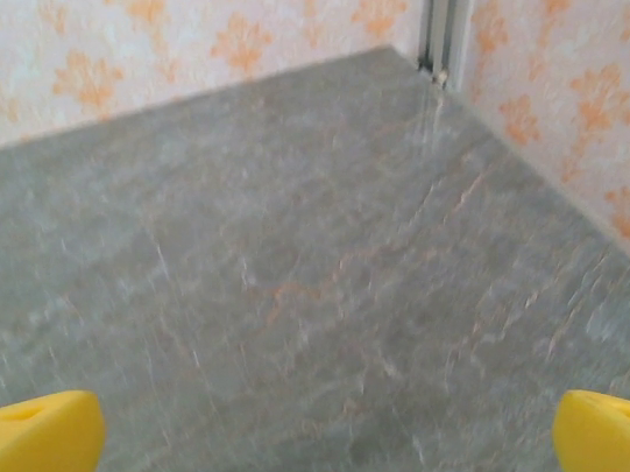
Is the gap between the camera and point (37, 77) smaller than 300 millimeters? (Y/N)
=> N
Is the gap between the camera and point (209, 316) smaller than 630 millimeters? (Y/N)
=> Y
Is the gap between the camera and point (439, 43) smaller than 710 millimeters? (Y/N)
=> Y
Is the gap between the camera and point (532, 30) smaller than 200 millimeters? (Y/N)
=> N
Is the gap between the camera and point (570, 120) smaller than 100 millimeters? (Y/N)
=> N
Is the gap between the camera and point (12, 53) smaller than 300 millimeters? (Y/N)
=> N
